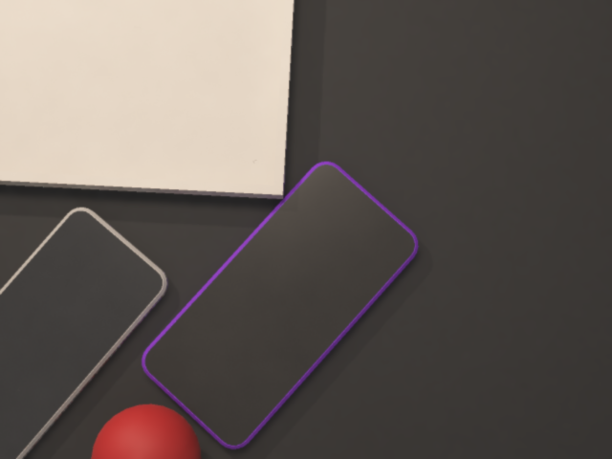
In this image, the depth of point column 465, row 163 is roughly 522 mm.
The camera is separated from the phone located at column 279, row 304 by 505 mm.
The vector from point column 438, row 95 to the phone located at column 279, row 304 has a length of 153 mm.
